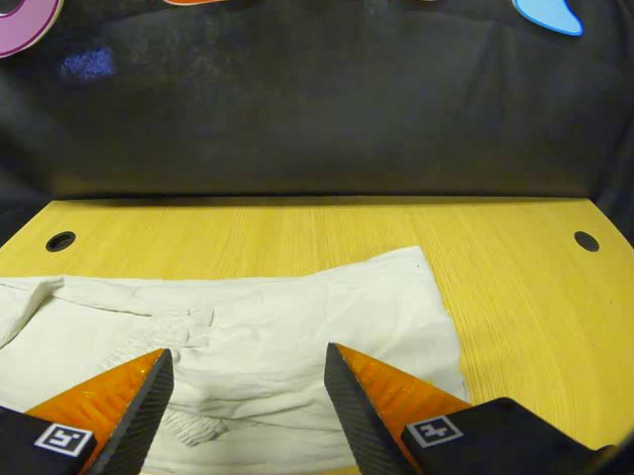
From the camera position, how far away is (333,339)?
254mm

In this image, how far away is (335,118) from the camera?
401mm

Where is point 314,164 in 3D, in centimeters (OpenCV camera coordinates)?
(-0.1, -11.7, 45.5)

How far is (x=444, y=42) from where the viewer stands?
1.071 ft

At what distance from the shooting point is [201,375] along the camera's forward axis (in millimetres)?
213

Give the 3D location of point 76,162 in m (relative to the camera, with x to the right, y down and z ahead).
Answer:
(-0.381, -0.136, 0.401)

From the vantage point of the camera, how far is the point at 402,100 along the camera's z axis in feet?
1.27

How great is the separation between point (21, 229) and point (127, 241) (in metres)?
0.27

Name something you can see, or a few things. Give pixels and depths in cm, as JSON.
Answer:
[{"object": "trousers", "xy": [242, 354], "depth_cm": 24.3}]

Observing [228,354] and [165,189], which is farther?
[165,189]

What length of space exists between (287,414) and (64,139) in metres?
0.51

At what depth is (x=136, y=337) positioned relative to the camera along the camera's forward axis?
0.27 metres

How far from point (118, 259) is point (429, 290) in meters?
0.39

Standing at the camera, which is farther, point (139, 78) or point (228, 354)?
point (139, 78)

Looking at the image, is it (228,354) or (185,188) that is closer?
(228,354)

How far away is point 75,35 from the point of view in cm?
24.8

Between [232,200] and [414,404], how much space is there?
47.8 cm

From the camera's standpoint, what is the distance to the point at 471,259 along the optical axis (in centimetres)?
40.6
